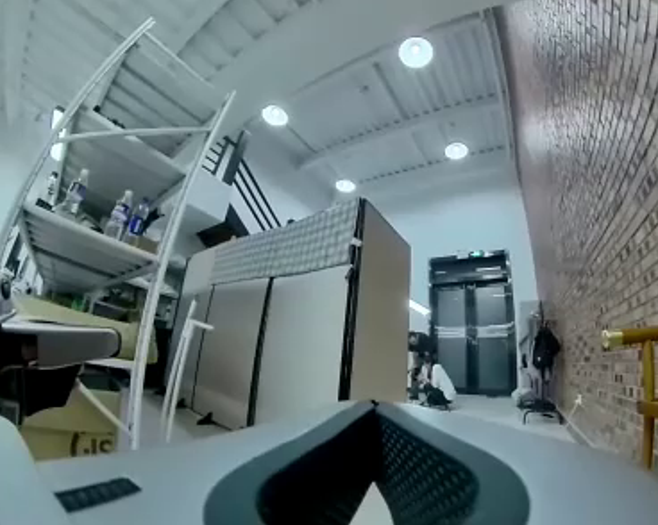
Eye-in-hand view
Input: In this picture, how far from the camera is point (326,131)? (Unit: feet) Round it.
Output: 20 ft.
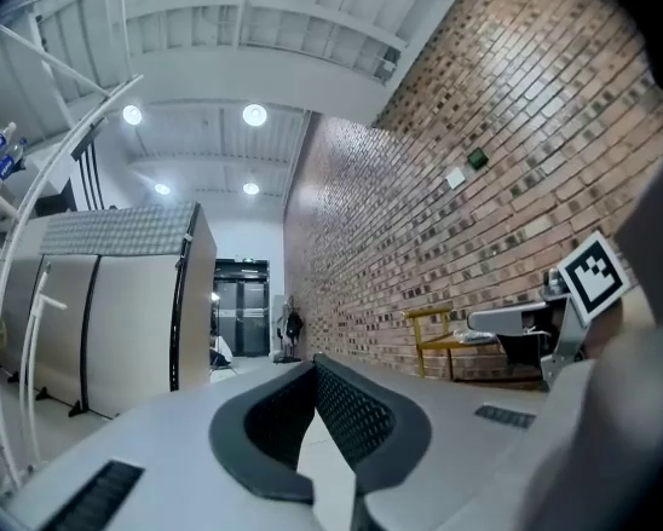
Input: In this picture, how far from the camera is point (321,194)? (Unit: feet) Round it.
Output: 9 ft.
